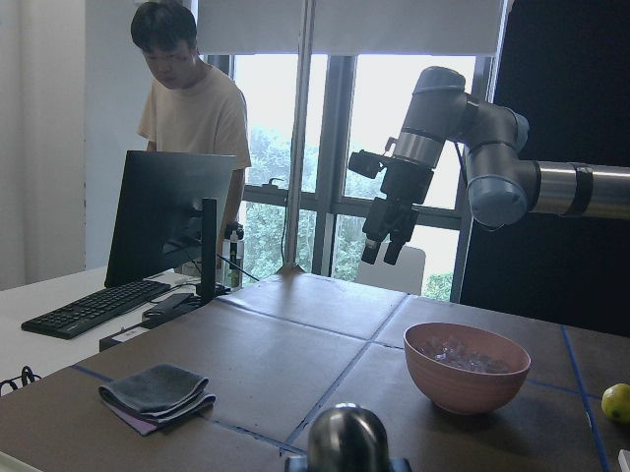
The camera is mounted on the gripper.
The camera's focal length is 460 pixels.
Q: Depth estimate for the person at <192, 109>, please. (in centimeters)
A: 155.2
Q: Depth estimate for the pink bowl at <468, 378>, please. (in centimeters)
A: 65.3
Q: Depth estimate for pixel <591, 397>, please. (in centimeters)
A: 81.1
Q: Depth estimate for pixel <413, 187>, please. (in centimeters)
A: 72.4
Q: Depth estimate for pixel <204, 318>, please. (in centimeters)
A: 101.7
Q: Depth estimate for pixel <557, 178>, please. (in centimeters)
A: 65.1
